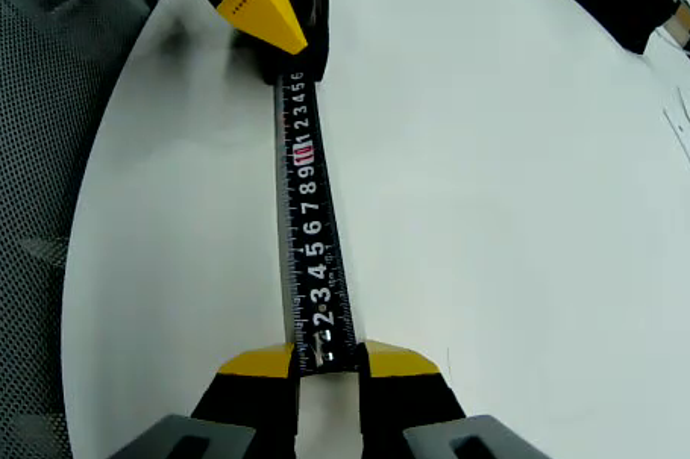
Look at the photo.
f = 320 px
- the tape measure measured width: 2.4 centimeters.
